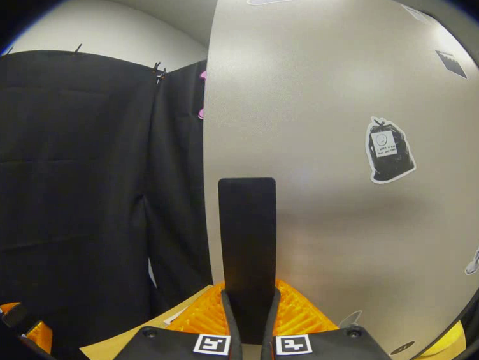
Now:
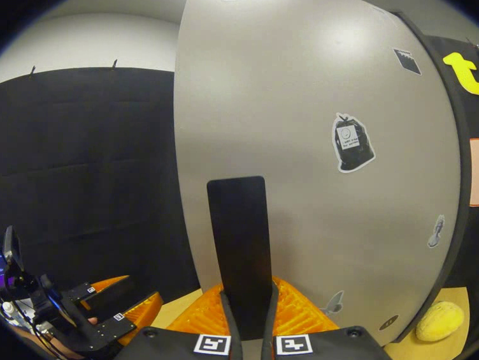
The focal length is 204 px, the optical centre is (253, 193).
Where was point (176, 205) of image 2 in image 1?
[118, 217]
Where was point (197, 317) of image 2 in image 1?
on the gripper
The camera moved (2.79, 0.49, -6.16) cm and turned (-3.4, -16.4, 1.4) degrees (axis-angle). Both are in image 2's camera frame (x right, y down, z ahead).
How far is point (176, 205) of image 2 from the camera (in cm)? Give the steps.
Same point in image 1: (118, 217)
Lens distortion: too large to triangulate
Depth ≈ 50.8 cm
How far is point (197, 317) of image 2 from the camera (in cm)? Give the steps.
Same point in image 1: it moves with the camera, so can't triangulate
Depth ≈ 8.2 cm
